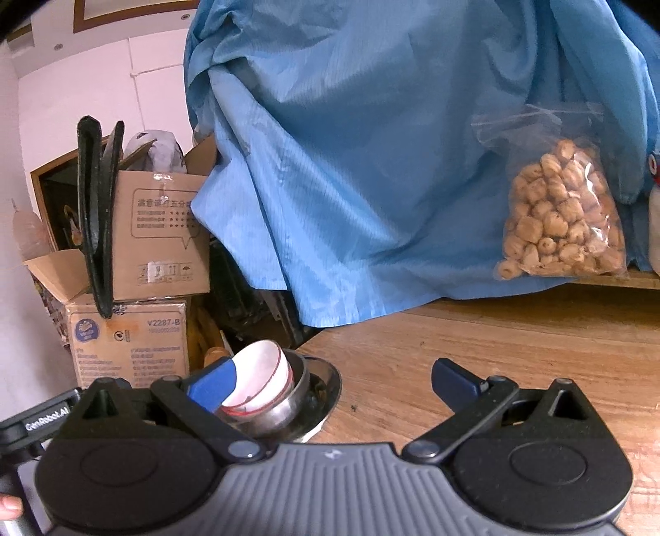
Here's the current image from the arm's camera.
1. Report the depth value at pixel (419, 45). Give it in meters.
0.260 meters
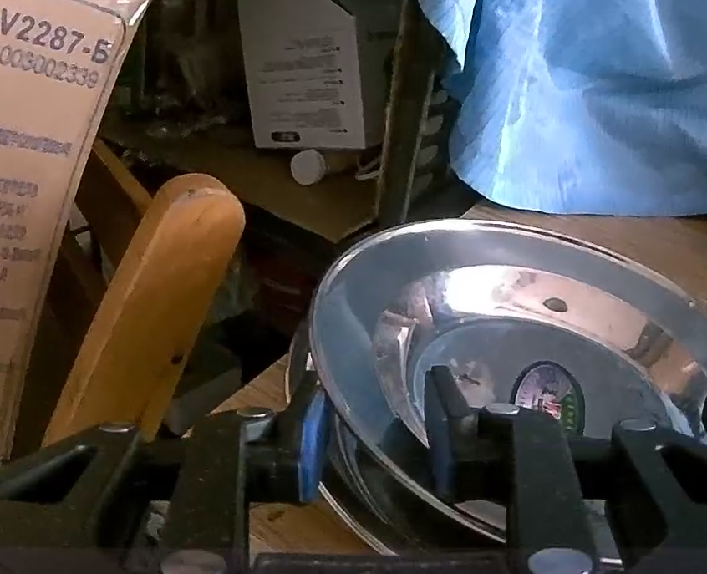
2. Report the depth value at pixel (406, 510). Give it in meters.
0.131 meters
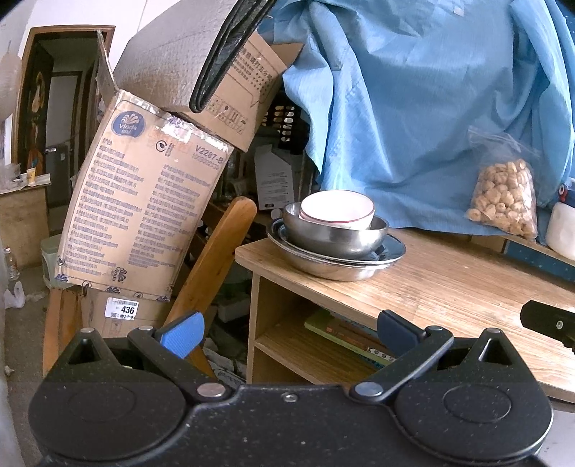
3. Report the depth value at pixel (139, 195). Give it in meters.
0.326 meters
